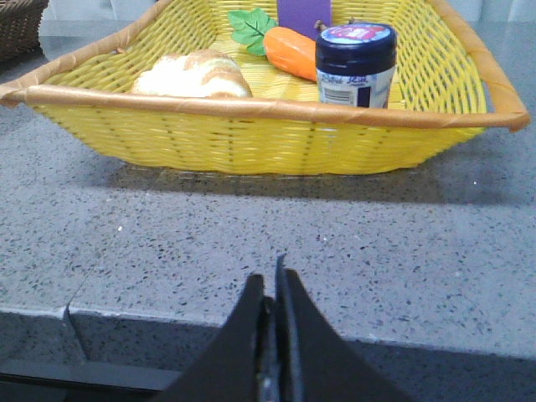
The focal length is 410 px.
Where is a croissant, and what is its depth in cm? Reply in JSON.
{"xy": [207, 73], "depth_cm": 30.7}
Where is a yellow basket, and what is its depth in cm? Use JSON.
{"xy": [276, 131], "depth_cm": 22.8}
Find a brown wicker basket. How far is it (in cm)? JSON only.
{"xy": [21, 16], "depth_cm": 51.1}
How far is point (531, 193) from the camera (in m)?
0.254
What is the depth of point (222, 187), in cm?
26.9
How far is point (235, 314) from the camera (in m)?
0.089
